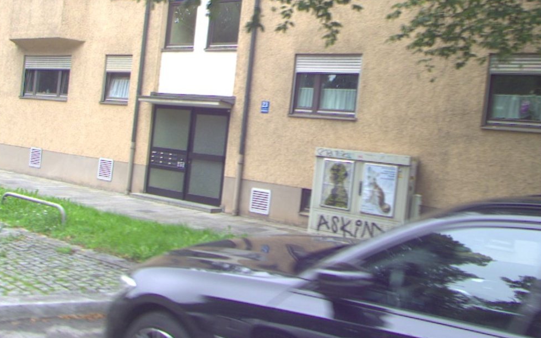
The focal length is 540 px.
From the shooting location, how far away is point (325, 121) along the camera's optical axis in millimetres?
11118

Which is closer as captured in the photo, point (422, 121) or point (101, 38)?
point (422, 121)

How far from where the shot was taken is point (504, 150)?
9.24m

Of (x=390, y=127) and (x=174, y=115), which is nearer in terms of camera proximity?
(x=390, y=127)

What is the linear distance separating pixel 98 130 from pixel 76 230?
7.75 meters

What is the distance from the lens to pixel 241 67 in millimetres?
12349

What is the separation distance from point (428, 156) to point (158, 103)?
23.1ft

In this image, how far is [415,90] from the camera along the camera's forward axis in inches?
399

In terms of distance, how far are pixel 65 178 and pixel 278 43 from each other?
7685 mm

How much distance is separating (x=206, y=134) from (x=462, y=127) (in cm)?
592

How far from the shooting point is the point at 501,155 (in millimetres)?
9277

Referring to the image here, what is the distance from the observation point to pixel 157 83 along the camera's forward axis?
45.6 feet

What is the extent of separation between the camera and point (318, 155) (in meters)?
10.7

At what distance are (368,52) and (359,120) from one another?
1300 millimetres

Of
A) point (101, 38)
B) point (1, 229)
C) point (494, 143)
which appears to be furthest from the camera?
point (101, 38)

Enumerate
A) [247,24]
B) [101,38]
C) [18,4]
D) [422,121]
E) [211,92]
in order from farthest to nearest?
1. [18,4]
2. [101,38]
3. [211,92]
4. [422,121]
5. [247,24]

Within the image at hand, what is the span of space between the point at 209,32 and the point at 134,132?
3.25 m

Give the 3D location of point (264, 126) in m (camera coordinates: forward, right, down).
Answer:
(11.94, -0.12, -0.89)

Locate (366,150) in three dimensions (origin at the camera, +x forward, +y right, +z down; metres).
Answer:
(10.13, 1.78, -0.33)

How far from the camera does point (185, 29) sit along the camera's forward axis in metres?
14.5

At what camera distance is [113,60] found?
48.7 feet

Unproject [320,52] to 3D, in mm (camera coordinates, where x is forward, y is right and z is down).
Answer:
(11292, 1044, -2332)
